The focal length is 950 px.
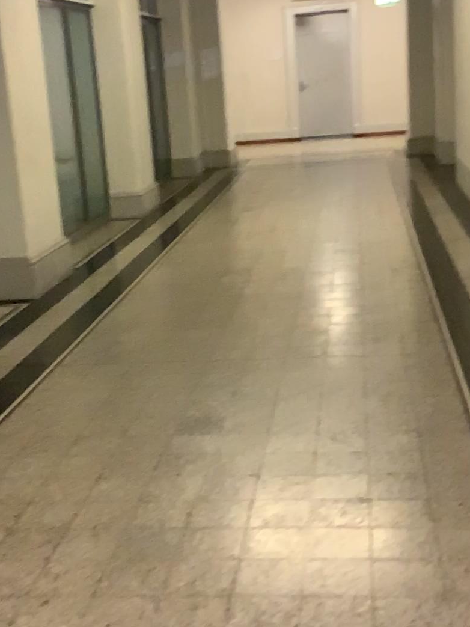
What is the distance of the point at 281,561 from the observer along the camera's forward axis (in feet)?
9.55

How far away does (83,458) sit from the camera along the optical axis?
3.79 m

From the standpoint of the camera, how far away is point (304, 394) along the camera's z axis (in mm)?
4315

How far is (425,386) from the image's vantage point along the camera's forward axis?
4.31m

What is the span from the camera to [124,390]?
14.9ft

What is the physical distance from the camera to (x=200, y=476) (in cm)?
354

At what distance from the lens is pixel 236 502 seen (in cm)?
331

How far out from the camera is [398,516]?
3149 mm
